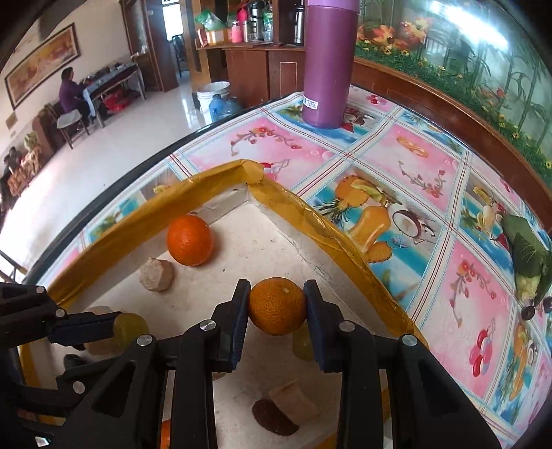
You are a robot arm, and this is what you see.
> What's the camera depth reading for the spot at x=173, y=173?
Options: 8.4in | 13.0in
8.4in
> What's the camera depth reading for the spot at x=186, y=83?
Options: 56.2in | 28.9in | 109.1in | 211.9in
109.1in
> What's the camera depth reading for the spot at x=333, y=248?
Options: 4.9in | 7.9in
4.9in
